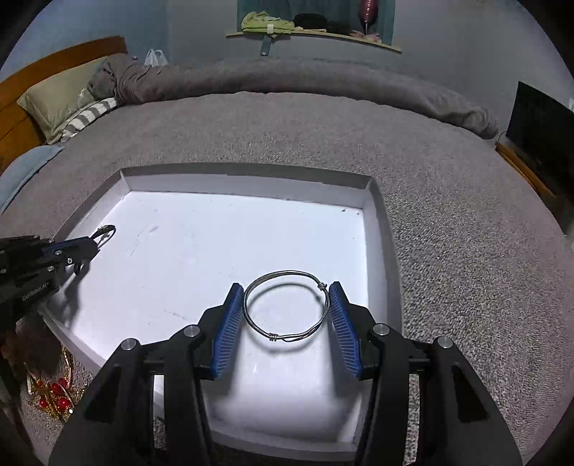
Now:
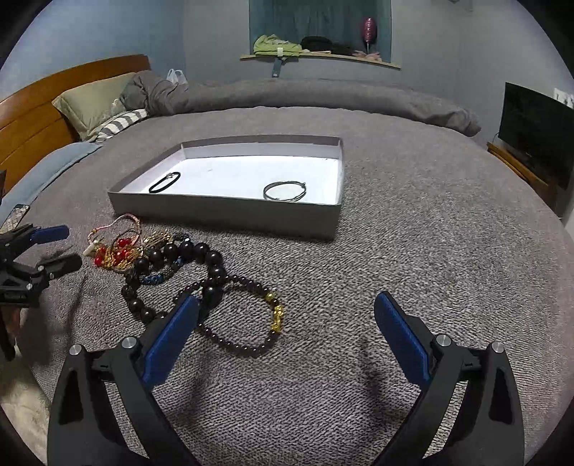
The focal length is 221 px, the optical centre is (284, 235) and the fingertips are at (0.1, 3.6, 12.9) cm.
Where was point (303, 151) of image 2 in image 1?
[304, 192]
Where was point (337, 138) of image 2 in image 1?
[363, 177]
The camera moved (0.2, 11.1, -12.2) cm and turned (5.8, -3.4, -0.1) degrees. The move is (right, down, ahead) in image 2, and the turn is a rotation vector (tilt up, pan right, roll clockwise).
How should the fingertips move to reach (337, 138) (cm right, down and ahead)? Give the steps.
Same point in image 1: (363, 177)
Lens distortion: too large to triangulate
Depth ≈ 29.9 cm
Right of the camera ≈ 7.9 cm
Down from the camera ≈ -14.3 cm
From the fingertips = (right, down, depth) - fingertips = (7.9, -14.3, 29.9) - (0.1, 3.6, 12.9) = (7.8, -17.9, 17.0) cm
Between the fingers? no
